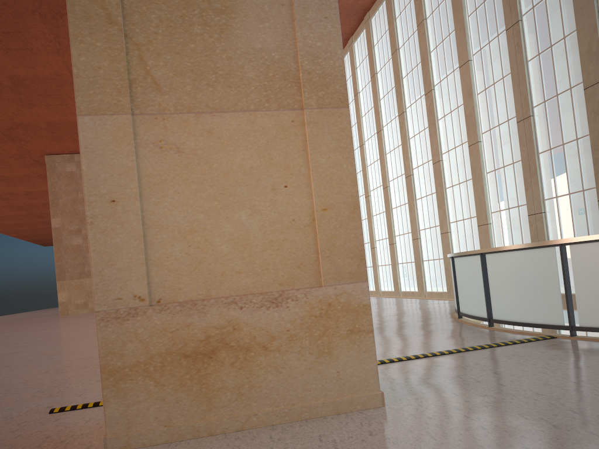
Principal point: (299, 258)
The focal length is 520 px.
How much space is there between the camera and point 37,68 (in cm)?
3482

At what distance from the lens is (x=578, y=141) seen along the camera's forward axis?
16.7m

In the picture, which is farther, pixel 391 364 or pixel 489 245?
pixel 489 245

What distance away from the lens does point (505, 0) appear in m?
19.3

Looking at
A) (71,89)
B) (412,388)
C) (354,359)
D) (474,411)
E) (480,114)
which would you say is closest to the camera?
(474,411)

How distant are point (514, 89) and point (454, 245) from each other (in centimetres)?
795

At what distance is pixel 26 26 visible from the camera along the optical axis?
2946 centimetres

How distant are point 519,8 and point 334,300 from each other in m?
17.6

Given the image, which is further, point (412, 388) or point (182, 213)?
point (412, 388)

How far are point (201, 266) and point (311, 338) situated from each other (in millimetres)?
1476

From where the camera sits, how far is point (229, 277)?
572cm

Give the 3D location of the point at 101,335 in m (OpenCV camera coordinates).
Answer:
(-2.06, 0.80, 5.37)

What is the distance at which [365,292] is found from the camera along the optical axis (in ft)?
19.8

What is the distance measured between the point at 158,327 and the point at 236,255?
1134mm

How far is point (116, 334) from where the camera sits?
17.7 ft

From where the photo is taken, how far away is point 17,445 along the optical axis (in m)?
5.97

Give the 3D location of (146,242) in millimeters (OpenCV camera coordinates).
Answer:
(-1641, -166, 5553)

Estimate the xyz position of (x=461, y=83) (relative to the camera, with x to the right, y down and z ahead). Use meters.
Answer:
(7.10, -7.64, 22.65)

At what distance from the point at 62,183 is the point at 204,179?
185ft

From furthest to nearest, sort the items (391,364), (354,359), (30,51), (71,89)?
1. (71,89)
2. (30,51)
3. (391,364)
4. (354,359)

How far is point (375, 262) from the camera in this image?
3469 cm

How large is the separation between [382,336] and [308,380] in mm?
6491

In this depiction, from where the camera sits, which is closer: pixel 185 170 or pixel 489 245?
pixel 185 170
